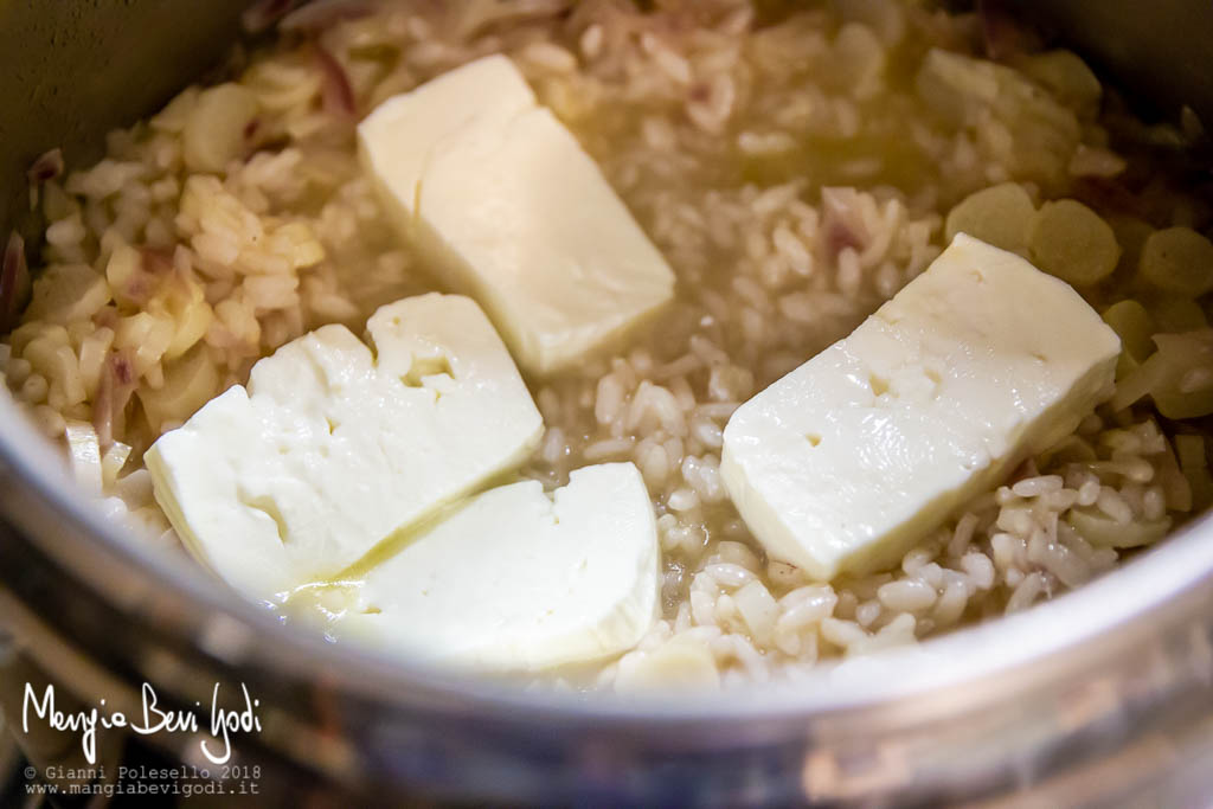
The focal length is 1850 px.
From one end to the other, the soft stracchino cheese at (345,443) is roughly 5.4 centimeters.
